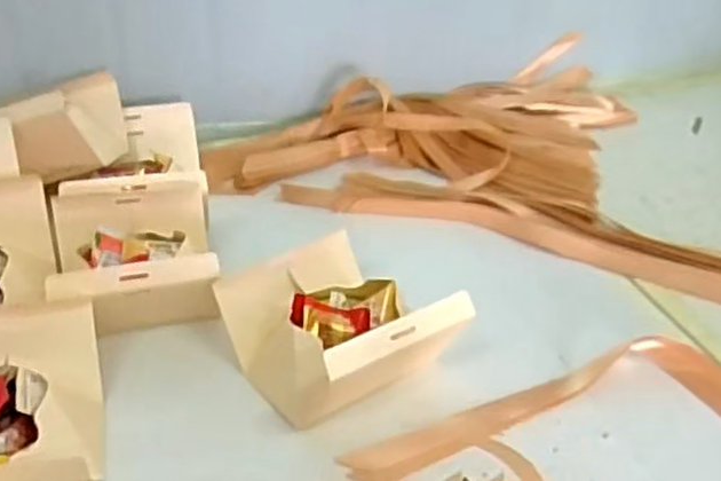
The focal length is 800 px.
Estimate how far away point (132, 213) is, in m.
0.627
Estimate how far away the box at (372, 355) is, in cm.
59.6
